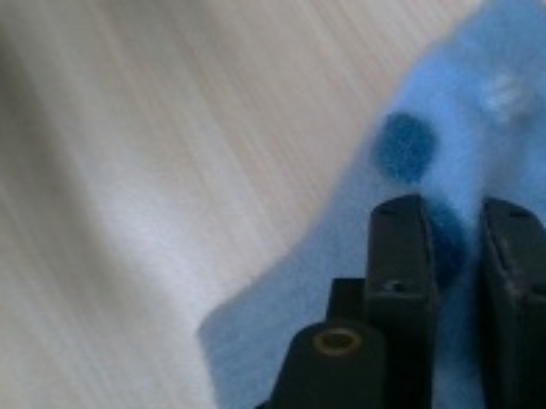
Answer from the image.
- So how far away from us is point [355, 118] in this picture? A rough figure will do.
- 164 mm
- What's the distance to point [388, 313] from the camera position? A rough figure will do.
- 65 mm
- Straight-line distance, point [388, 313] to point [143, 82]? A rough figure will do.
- 136 mm
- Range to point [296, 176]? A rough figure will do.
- 165 mm
